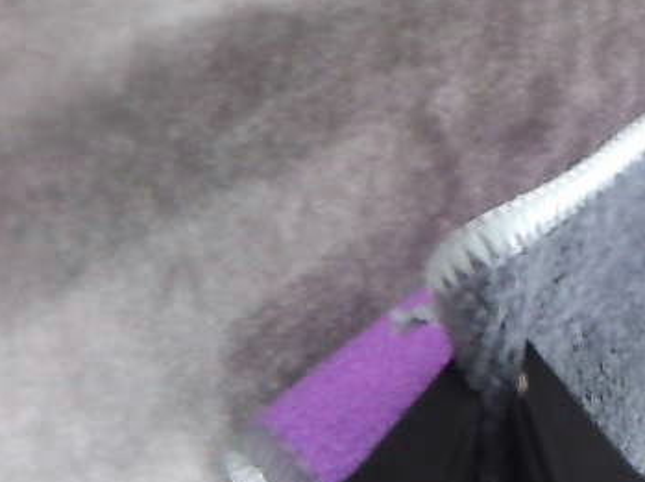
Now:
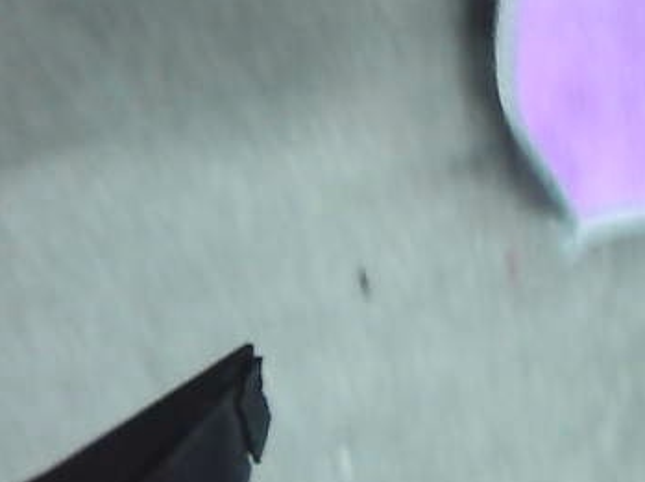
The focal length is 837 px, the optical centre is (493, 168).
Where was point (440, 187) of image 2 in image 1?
out of view
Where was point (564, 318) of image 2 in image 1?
out of view
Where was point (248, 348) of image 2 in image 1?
on the gripper
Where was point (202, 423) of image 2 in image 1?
on the gripper
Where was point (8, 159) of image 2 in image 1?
out of view
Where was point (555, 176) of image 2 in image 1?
out of view
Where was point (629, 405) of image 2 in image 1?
out of view
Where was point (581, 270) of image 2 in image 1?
out of view
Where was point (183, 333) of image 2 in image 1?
out of view
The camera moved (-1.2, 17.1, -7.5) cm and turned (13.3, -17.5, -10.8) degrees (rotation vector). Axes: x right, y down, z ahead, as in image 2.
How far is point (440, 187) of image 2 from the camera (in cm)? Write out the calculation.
Same point in image 1: out of view, so can't triangulate
Depth by eye ≈ 23.0 cm
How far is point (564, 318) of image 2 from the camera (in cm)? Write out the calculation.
Same point in image 1: out of view, so can't triangulate
Depth by eye ≈ 25.3 cm
